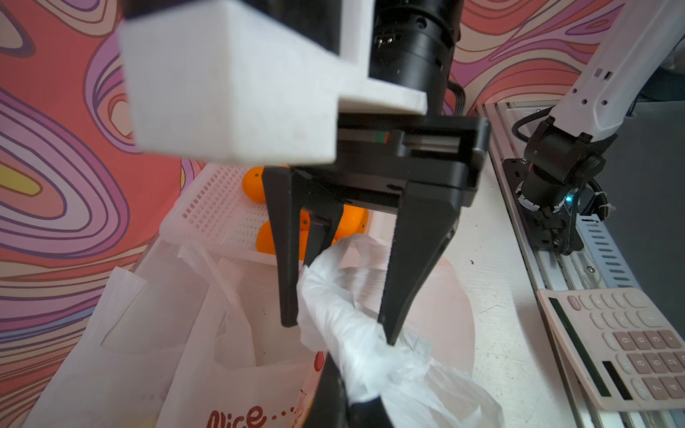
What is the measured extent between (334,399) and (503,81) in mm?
737

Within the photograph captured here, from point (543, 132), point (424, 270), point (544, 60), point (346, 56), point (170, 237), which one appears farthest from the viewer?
point (544, 60)

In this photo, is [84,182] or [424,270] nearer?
[424,270]

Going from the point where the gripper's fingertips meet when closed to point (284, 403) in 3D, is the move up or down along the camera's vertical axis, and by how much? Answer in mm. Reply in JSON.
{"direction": "down", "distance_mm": 181}

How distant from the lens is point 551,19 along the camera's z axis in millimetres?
485

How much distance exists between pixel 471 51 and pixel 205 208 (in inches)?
25.60

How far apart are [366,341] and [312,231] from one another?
78mm

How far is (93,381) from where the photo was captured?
0.343m

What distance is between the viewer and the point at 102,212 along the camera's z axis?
1.504ft

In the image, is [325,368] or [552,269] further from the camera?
[552,269]

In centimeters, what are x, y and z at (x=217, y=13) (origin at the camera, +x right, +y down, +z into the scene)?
(-2.0, -3.0, 3.8)

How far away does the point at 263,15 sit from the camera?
0.042 meters

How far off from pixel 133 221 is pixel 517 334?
0.718m

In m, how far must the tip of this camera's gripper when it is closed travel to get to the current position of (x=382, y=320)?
0.021

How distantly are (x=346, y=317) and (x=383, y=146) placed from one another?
6.8 centimetres

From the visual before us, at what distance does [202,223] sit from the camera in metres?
0.443

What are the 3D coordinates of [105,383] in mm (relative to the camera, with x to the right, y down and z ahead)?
(-343, 233, 344)

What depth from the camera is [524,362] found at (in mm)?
300

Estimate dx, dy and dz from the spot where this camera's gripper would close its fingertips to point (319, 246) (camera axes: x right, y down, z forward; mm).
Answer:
(-16, -29, 56)

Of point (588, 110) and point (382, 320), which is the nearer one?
point (382, 320)

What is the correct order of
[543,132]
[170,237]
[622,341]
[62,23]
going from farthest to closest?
[62,23]
[170,237]
[543,132]
[622,341]

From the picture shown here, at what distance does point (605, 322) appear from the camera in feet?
0.961

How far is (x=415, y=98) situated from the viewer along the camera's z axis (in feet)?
0.304

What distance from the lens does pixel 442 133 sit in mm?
95

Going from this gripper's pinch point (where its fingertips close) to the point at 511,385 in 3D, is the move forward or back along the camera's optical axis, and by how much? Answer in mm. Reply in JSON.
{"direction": "forward", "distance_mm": 192}

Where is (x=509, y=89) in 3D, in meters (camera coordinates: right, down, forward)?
(0.414, -0.282, 0.598)

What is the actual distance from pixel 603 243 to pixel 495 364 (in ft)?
0.854
